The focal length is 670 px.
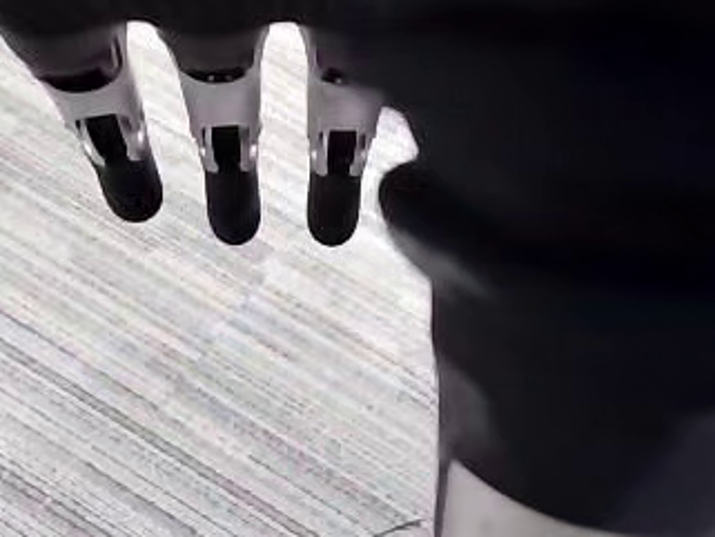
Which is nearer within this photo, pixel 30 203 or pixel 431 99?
pixel 431 99

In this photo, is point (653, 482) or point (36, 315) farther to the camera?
point (36, 315)

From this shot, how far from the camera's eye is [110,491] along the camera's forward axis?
486mm

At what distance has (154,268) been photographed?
25.51 inches

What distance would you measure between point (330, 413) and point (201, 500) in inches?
5.80

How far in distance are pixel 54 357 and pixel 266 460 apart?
0.653ft

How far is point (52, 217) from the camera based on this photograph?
0.652m

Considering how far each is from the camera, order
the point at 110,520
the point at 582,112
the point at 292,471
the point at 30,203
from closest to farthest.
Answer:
the point at 582,112
the point at 110,520
the point at 292,471
the point at 30,203

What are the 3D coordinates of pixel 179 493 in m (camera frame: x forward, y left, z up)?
(0.502, 0.140, -0.176)

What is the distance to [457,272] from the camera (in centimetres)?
7.2

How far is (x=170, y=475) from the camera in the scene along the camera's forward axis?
511 mm

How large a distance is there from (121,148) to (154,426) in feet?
1.412

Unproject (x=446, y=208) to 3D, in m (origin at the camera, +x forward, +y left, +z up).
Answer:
(0.071, -0.009, 0.006)

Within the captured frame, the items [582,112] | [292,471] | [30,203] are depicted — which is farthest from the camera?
[30,203]

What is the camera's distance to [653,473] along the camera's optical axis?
7.2 centimetres

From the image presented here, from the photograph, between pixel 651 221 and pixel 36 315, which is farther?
pixel 36 315

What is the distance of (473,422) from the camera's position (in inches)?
3.02

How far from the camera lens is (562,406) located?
2.79 inches

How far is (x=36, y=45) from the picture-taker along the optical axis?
3.96 inches

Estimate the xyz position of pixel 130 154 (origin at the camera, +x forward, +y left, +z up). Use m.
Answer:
(0.154, 0.051, 0.025)

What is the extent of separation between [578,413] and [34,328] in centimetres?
57.8

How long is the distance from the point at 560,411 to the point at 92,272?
24.15 inches

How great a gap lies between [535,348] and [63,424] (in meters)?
0.521
